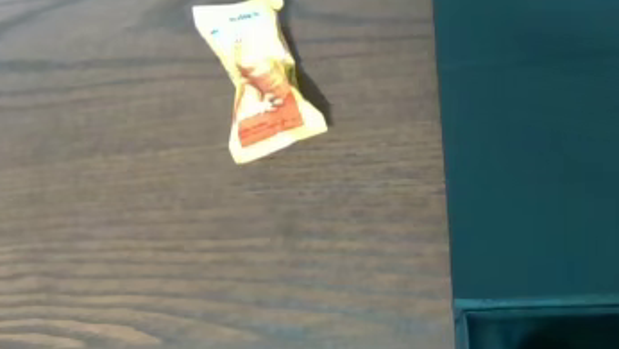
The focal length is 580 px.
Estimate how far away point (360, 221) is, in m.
0.38
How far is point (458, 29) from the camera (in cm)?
39.0
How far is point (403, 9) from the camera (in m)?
0.40
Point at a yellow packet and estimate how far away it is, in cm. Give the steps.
Position in the image: (276, 119)
Edges: (234, 4), (282, 148)
Size in the image = √((282 − 234)² + (148 − 4)²) = 152 px
True size ≈ 10.9 cm
Depth = focal length × true size / size in the image = 580 × 10.9 / 152 = 41.6 cm
